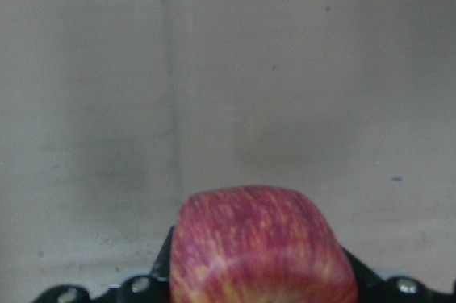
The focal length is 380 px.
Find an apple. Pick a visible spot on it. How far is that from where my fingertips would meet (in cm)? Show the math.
Where the fingertips would meet: pixel (247, 245), depth ≈ 16.0 cm
Apple: pixel (251, 244), depth ≈ 12.2 cm
Ahead = object depth − fingertip depth = 12.2 − 16.0 = -3.8 cm
Right of the fingertips ≈ -0.2 cm
Down from the fingertips ≈ -1.4 cm
Straight-line distance = √(ahead² + right² + down²) = √((-3.8)² + (-0.2)² + (-1.4)²) = 4.1 cm
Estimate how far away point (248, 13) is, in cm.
22.1
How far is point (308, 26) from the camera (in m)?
0.222
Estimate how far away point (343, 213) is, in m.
0.226
